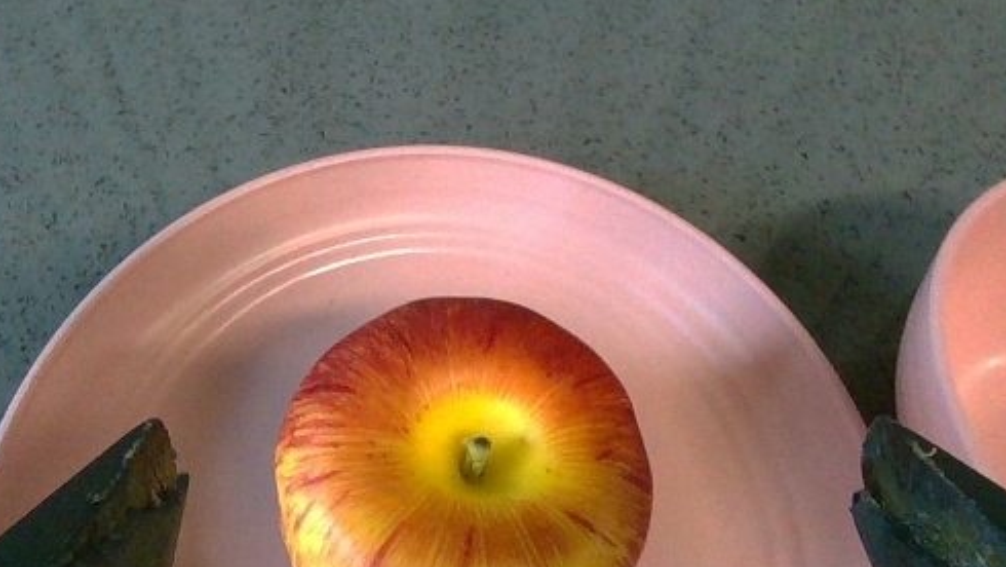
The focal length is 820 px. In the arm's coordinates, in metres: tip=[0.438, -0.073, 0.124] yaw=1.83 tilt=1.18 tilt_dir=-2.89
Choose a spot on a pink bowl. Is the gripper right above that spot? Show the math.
Pink bowl: pixel (994, 344)
Going straight down, the gripper lands at: (476, 524)
Offset right in the picture ≈ 0.149 m
Offset up in the picture ≈ 0.072 m
Picture right, in the arm's axes = (cos(yaw), sin(yaw)) = (cos(1.83), sin(1.83)) = (-0.256, 0.967)
Picture up, in the arm's axes = (-sin(yaw), cos(yaw)) = (-0.967, -0.256)
Move = offset right * picture right + offset up * picture up = 0.149 * (-0.256, 0.967) + 0.072 * (-0.967, -0.256) = (-0.108, 0.126) m
New position = tip + move = (0.438, -0.073) + (-0.108, 0.126) = (0.330, 0.053) m
Distance to move = sqrt((-0.108)^2 + 0.126^2) = 0.166 m
Lined up (within 0.02 m)? 0.166 >= 0.02, so no
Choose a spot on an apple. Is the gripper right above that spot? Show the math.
Apple: pixel (465, 467)
Going straight down, the gripper lands at: (476, 524)
Offset right in the picture ≈ -0.001 m
Offset up in the picture ≈ 0.011 m
Picture right, in the arm's axes = (cos(yaw), sin(yaw)) = (cos(1.83), sin(1.83)) = (-0.256, 0.967)
Picture up, in the arm's axes = (-sin(yaw), cos(yaw)) = (-0.967, -0.256)
Move = offset right * picture right + offset up * picture up = -0.001 * (-0.256, 0.967) + 0.011 * (-0.967, -0.256) = (-0.010, -0.004) m
New position = tip + move = (0.438, -0.073) + (-0.010, -0.004) = (0.428, -0.077) m
Distance to move = sqrt((-0.010)^2 + (-0.004)^2) = 0.011 m
Lined up (within 0.02 m)? 0.011 < 0.02, so yes
